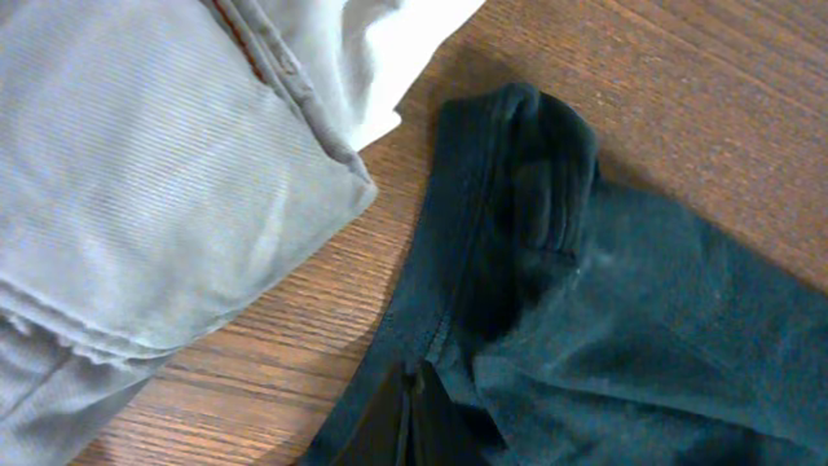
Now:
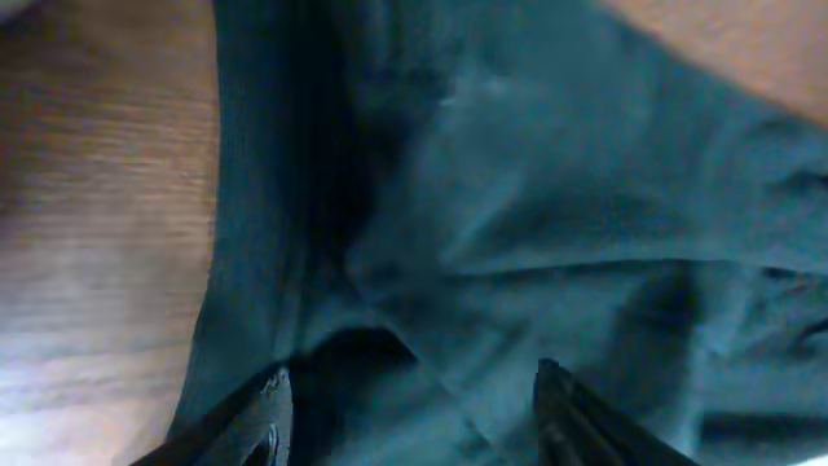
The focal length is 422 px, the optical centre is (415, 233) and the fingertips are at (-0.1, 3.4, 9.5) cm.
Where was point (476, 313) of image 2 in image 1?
[557, 421]
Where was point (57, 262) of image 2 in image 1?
[290, 303]
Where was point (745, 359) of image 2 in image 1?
out of view
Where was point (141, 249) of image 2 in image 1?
[340, 306]
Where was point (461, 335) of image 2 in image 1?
[543, 437]
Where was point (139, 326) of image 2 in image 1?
[321, 358]
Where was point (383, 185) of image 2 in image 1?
[525, 310]
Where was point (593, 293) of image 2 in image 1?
[658, 433]
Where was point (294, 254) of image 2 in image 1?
[438, 335]
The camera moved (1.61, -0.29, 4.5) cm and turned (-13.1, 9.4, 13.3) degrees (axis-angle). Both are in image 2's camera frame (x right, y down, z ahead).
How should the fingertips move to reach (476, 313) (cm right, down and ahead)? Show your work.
Match in image 1: (557, 421)
Lens distortion: small
Corrected for the turn = (557, 421) rotated by (13.1, -9.4, -13.3) degrees = (502, 284)
Parallax in y = 284 - 313 = -29 px
Pixels from centre = 284 - 233 = 51 px
Depth = (focal length * move down - pixels from centre * move ahead) / parallax = (422 * (-0.29) - 51 * 4.5) / (-29) = (-122.38 - 229.5) / (-29) = -351.88 / (-29) = 12.1 cm
Right of the camera = (x - centre x) * depth / focal length = (476 - 415) * 12.1 / 422 = 1.7 cm
Down from the camera = (y - centre y) * depth / focal length = (313 - 233) * 12.1 / 422 = 2.3 cm
Offset = (right, down, depth) - fingertips = (1.7, 2.3, 12.1) - (-0.1, 3.4, 9.5) = (1.8, -1.1, 2.6) cm
Between the fingers? no
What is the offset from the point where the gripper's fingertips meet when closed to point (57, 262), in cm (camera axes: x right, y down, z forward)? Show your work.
Match in image 1: (290, 303)
Lens distortion: small
Corrected for the turn = (290, 303) rotated by (13.1, -9.4, -13.3) degrees = (223, 244)
Parallax in x = 223 - 57 = 166 px
Pixels from centre = 223 - 415 = -192 px
Depth = (focal length * move right - pixels from centre * move ahead) / parallax = (422 * 1.61 - (-192) * 4.5) / 166 = (679.42 - (-864)) / 166 = 1543.42 / 166 = 9.3 cm
Right of the camera = (x - centre x) * depth / focal length = (57 - 415) * 9.3 / 422 = -7.9 cm
Down from the camera = (y - centre y) * depth / focal length = (262 - 233) * 9.3 / 422 = 0.6 cm
Offset = (right, down, depth) - fingertips = (-7.9, 0.6, 9.3) - (-0.1, 3.4, 9.5) = (-7.8, -2.8, -0.2) cm
Between the fingers? no
